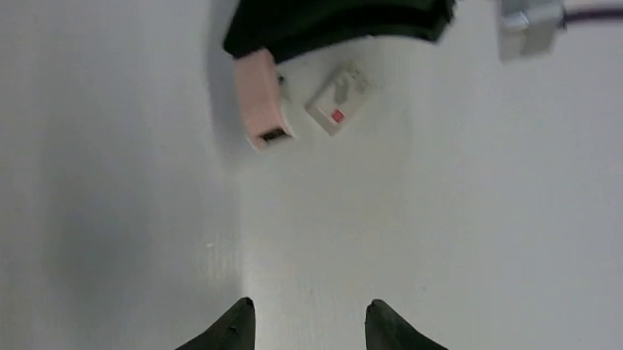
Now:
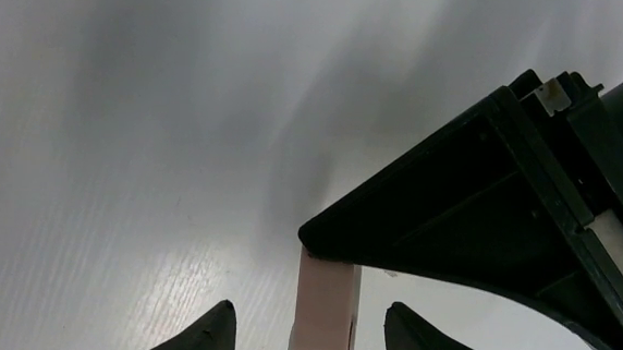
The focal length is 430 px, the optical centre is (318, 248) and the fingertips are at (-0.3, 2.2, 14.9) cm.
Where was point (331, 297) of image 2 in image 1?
[256, 76]
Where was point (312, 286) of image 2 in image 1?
[243, 77]
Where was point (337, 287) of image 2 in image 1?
[256, 65]
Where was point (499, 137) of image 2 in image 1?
out of view
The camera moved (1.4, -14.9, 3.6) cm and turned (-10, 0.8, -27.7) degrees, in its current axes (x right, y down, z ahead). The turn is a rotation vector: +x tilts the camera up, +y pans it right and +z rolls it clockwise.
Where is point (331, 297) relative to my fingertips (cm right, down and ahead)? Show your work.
Match in image 1: (256, 76)
Lens distortion: small
With the camera's turn undone = (256, 76) rotated by (10, -0.8, 27.7) degrees = (358, -28)
Parallax in y = -28 − 297 = -325 px
Pixels from centre = -28 − 248 = -276 px
Depth = (focal length × move down − pixels from centre × move ahead) ÷ parallax = (430 × (-14.9) − (-276) × 3.6) ÷ (-325) = (-6407 − (-993.6)) ÷ (-325) = -5413.4 ÷ (-325) = 16.7 cm
Right of the camera = (x − centre x) × depth ÷ focal length = (331 − 318) × 16.7 ÷ 430 = 0.5 cm
Down from the camera = (y − centre y) × depth ÷ focal length = (297 − 248) × 16.7 ÷ 430 = 1.9 cm
From the fingertips = (right, down, depth) − fingertips = (0.5, 1.9, 16.7) − (-0.3, 2.2, 14.9) = (0.8, -0.3, 1.8) cm
Would the fingertips close on that exact spot? maybe
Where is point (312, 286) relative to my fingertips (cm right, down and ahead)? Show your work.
Match in image 1: (243, 77)
Lens distortion: small
With the camera's turn undone = (243, 77) rotated by (10, -0.8, 27.7) degrees = (345, -34)
Parallax in y = -34 − 286 = -320 px
Pixels from centre = -34 − 248 = -282 px
Depth = (focal length × move down − pixels from centre × move ahead) ÷ parallax = (430 × (-14.9) − (-282) × 3.6) ÷ (-320) = (-6407 − (-1015.2)) ÷ (-320) = -5391.8 ÷ (-320) = 16.8 cm
Right of the camera = (x − centre x) × depth ÷ focal length = (312 − 318) × 16.8 ÷ 430 = -0.2 cm
Down from the camera = (y − centre y) × depth ÷ focal length = (286 − 248) × 16.8 ÷ 430 = 1.5 cm
From the fingertips = (right, down, depth) − fingertips = (-0.2, 1.5, 16.8) − (-0.3, 2.2, 14.9) = (0.1, -0.7, 1.9) cm
Would the fingertips close on that exact spot? no
